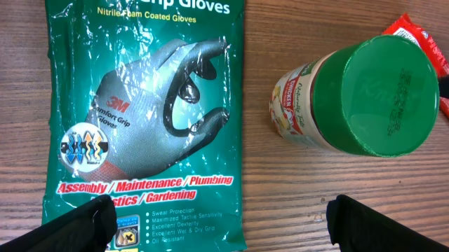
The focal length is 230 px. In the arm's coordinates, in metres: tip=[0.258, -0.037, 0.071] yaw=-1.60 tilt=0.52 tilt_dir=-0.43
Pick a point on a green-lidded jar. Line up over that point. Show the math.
Green-lidded jar: at (354, 101)
Going straight down, the gripper lands at: (201, 174)
Error right in the image: about 0.070 m
Error up in the image: about 0.048 m
Image right, in the arm's axes = (cos(yaw), sin(yaw)) = (cos(-1.60), sin(-1.60)) = (-0.029, -1.000)
Image up, in the arm's axes = (-sin(yaw), cos(yaw)) = (1.000, -0.029)
Move = error right * image right + error up * image up = 0.070 * (-0.029, -1.000) + 0.048 * (1.000, -0.029) = (0.046, -0.071) m
Target = tip + move = (0.258, -0.037) + (0.046, -0.071) = (0.304, -0.108) m
Distance to move = sqrt(0.046^2 + (-0.071)^2) = 0.085 m
Lined up already (within 0.02 m)? 0.085 >= 0.02, so no
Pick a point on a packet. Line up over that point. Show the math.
Packet: at (145, 54)
Going straight down, the gripper lands at: (201, 174)
Error right in the image: about -0.039 m
Error up in the image: about 0.083 m
Image right, in the arm's axes = (cos(yaw), sin(yaw)) = (cos(-1.60), sin(-1.60)) = (-0.029, -1.000)
Image up, in the arm's axes = (-sin(yaw), cos(yaw)) = (1.000, -0.029)
Move = error right * image right + error up * image up = -0.039 * (-0.029, -1.000) + 0.083 * (1.000, -0.029) = (0.084, 0.037) m
Target = tip + move = (0.258, -0.037) + (0.084, 0.037) = (0.342, 0.000) m
Distance to move = sqrt(0.084^2 + 0.037^2) = 0.092 m
Lined up already (within 0.02 m)? 0.092 >= 0.02, so no
